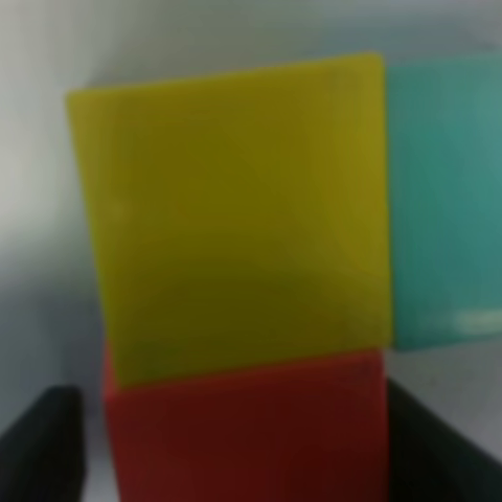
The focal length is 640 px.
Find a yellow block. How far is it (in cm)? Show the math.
Position in the image: (199, 276)
Endpoints: (223, 74), (265, 363)
Size in pixels = √((265 − 223)² + (363 − 74)²) = 292 px
Physical size ≈ 4.2 cm
Distance = focal length × physical size / size in pixels = 640 × 4.2 / 292 = 9.2 cm
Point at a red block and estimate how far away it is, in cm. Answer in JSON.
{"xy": [173, 424], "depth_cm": 9.3}
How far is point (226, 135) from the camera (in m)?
0.09
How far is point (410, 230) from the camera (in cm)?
10.1
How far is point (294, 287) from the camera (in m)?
0.09
